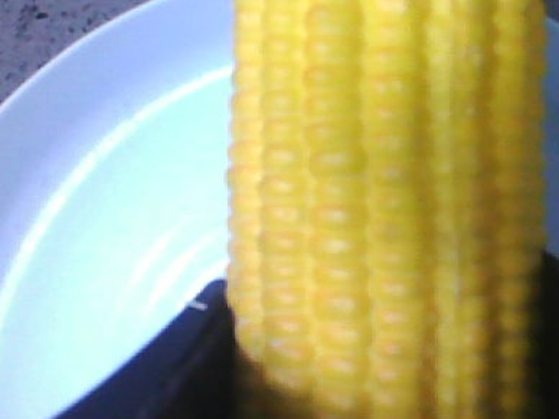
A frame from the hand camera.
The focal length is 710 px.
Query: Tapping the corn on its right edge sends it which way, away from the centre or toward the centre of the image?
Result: toward the centre
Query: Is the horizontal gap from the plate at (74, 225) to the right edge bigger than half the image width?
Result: yes
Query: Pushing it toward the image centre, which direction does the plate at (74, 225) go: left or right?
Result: right
